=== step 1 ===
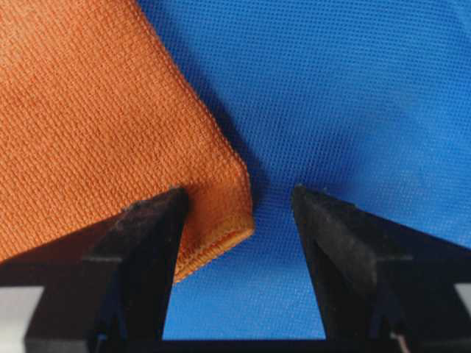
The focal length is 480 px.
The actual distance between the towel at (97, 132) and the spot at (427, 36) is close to 11.6 cm.
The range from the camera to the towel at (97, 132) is 16.1 cm.
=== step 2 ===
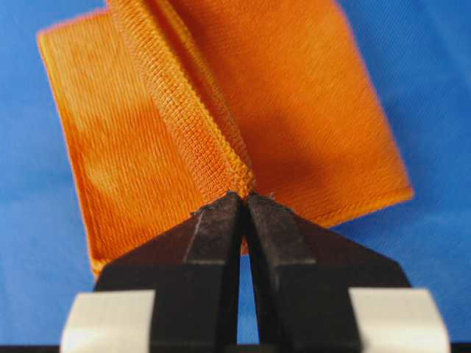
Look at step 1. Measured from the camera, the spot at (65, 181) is 16.3 cm away.
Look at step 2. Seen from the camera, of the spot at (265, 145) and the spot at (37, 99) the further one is the spot at (37, 99).
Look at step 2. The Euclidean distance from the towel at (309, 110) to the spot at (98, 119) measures 10.1 cm.
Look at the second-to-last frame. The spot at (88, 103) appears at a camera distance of 16.1 cm.
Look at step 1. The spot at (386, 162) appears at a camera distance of 16.7 cm.
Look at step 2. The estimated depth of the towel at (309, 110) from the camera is 22.6 cm.
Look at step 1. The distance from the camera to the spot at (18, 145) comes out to 16.3 cm.
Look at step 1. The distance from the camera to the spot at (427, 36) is 16.1 cm.
